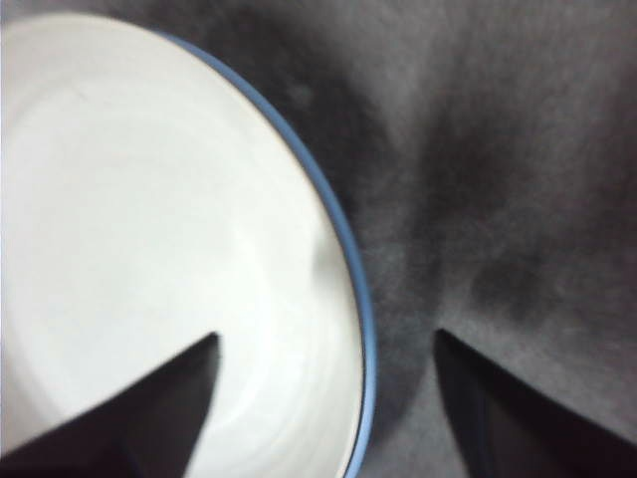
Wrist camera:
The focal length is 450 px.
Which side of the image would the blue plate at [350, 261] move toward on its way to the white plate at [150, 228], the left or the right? left
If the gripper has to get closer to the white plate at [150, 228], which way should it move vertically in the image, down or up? up
